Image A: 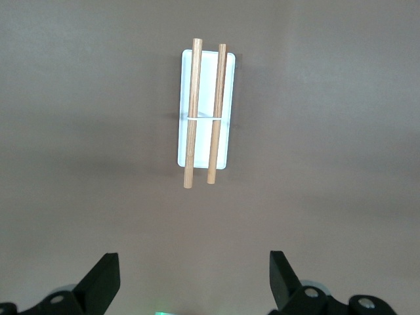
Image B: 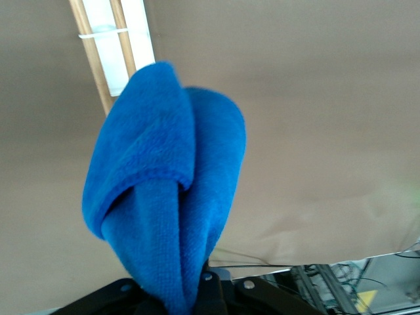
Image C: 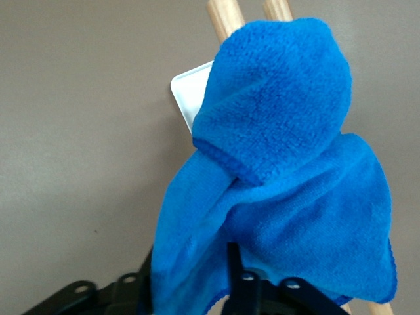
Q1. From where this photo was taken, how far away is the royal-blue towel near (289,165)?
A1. Approximately 10.7 centimetres.

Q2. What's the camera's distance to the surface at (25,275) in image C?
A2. Approximately 24.6 centimetres.

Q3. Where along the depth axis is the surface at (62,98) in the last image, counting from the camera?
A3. Approximately 23.8 centimetres.

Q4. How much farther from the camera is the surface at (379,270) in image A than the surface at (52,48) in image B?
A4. 20.6 centimetres.

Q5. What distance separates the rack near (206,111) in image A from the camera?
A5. Approximately 48.9 centimetres.

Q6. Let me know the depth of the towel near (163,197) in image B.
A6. Approximately 11.2 centimetres.

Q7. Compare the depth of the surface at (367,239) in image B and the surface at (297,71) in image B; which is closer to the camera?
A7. The surface at (297,71) in image B.

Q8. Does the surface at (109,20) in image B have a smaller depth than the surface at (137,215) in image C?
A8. No.

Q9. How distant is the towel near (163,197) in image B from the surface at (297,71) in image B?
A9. Approximately 50.4 centimetres.

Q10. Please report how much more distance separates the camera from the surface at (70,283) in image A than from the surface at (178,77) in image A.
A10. Approximately 11.4 centimetres.

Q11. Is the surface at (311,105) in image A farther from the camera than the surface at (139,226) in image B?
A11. Yes.

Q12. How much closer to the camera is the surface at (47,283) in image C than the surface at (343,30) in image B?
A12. 25.1 centimetres.

